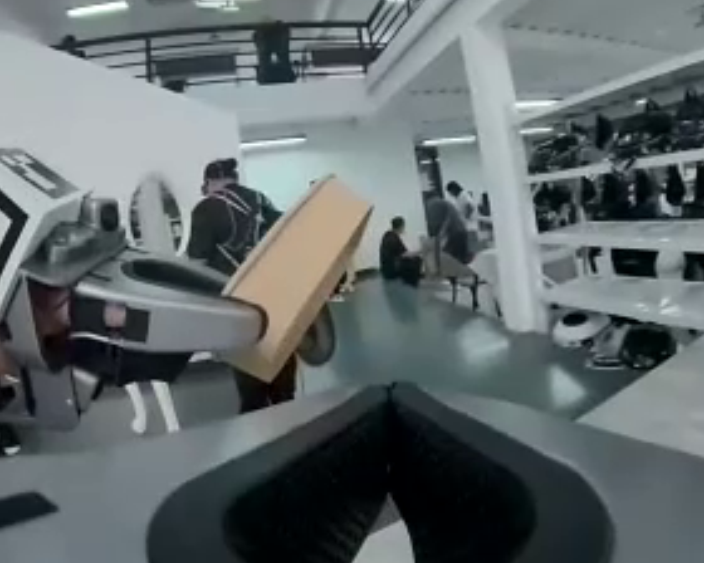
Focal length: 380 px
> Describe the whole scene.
A grey robotic gripper on the left holds a tilted tan box in a large white-walled room. A person in dark clothes stands behind it, and more people are gathered farther back. White shelves with dark items line the right side, and a railed upper level runs along the top.
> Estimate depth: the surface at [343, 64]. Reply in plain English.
The depth of the surface at [343, 64] is 15 ft.
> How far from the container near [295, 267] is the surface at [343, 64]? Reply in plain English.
The surface at [343, 64] and the container near [295, 267] sit about 17 ft from each other.
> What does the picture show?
It shows a robotic gripper holding a tan box in a workshop-like room with people and shelves in the background.
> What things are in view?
A tan box, grey and black gripper parts, several people, white shelves full of dark items, a white pillar and an upper railing are in view.
